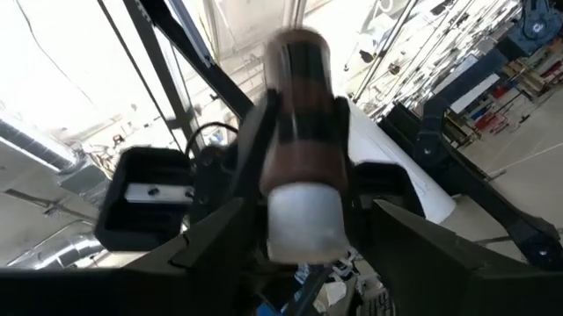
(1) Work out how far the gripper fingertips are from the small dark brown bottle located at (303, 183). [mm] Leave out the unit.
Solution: 19
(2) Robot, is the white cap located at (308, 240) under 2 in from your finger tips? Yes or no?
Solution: yes
